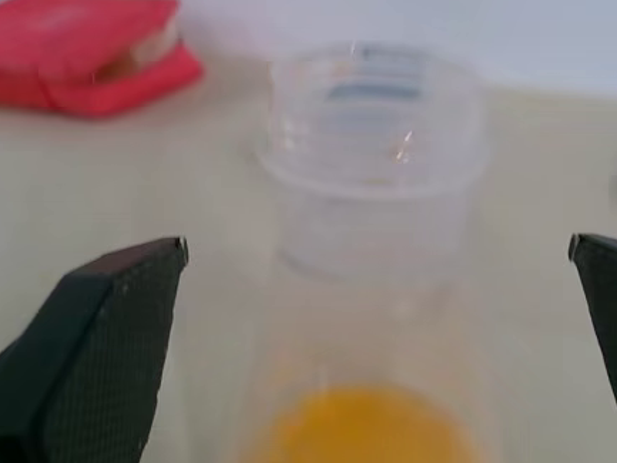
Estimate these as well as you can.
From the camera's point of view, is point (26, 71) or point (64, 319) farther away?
point (26, 71)
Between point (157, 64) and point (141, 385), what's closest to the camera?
point (141, 385)
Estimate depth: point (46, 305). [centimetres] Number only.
7.2
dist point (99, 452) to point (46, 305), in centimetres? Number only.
1.9
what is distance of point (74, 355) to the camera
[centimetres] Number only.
6.4
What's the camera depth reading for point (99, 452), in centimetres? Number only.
6.8
